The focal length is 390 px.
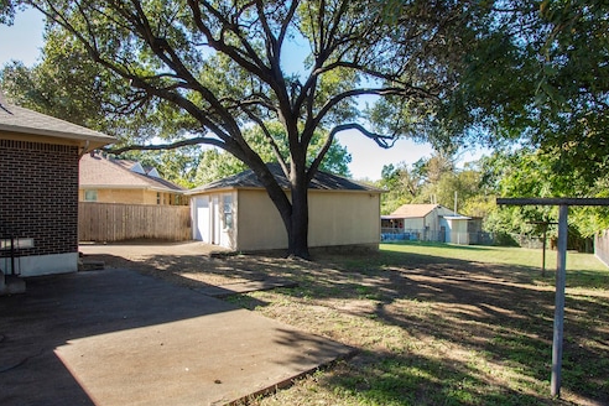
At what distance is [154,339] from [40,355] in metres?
1.18

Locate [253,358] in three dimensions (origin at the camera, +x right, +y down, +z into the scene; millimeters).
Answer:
(-581, 1766, 4365)

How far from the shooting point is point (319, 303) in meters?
7.29

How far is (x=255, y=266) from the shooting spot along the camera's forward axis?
12.0 metres

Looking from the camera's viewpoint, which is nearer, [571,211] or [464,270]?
[464,270]

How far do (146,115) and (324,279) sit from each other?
1008 centimetres

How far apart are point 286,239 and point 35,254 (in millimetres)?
9601

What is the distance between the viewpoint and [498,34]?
18.7ft

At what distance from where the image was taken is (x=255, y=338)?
5.06 metres

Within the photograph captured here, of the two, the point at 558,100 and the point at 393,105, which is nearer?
the point at 558,100

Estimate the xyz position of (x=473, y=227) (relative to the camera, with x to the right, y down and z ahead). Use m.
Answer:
(19.49, 2.86, 44.95)

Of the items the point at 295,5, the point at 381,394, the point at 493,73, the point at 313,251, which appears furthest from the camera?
the point at 313,251

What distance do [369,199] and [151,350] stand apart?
16.0m

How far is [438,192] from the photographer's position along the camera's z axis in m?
59.3

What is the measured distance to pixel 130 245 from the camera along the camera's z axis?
1740cm

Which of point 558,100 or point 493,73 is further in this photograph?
point 493,73

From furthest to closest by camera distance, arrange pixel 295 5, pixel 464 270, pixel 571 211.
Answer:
pixel 571 211
pixel 464 270
pixel 295 5

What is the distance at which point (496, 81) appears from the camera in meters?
5.83

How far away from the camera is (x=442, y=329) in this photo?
5933mm

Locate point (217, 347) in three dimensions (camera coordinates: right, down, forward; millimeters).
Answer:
(-1057, 1756, 4690)

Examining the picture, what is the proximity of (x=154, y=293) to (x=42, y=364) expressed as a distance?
3.47 metres

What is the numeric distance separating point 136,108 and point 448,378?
13.1m

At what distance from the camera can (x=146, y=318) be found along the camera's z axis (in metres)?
5.84
